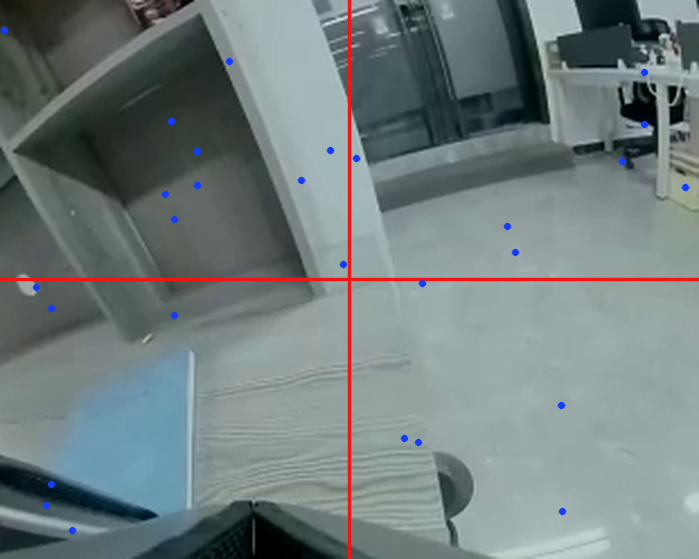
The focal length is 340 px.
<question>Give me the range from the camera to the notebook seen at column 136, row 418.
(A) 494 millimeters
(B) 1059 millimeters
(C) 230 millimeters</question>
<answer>(C) 230 millimeters</answer>
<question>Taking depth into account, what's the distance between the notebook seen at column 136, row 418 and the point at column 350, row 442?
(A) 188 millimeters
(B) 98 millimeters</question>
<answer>(A) 188 millimeters</answer>
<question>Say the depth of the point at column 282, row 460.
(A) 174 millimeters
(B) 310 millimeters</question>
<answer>(A) 174 millimeters</answer>
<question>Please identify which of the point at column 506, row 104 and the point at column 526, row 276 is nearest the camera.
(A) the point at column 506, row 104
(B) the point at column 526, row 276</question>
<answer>(B) the point at column 526, row 276</answer>
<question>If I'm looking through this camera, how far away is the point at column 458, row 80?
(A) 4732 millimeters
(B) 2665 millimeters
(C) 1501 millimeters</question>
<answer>(B) 2665 millimeters</answer>
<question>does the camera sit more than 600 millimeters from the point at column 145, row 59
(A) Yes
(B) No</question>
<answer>(B) No</answer>
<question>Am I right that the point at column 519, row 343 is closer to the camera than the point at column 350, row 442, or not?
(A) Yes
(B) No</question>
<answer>(B) No</answer>
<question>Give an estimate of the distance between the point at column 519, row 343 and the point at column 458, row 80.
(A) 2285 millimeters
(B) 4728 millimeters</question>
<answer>(A) 2285 millimeters</answer>
